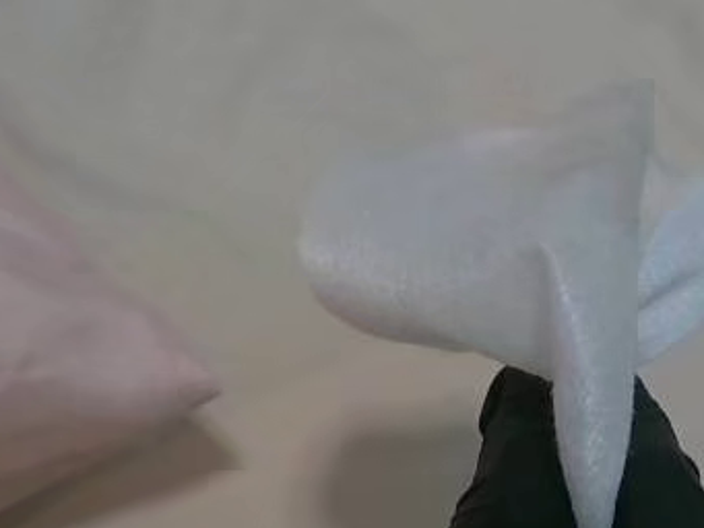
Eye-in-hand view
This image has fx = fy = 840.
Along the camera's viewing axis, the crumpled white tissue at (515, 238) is 8.6 cm out.
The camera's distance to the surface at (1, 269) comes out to 18.5 cm.
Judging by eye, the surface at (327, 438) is 24.3 cm from the camera.
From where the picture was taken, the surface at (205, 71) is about 33.8 cm away.
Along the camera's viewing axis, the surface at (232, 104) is 32.6 cm out.
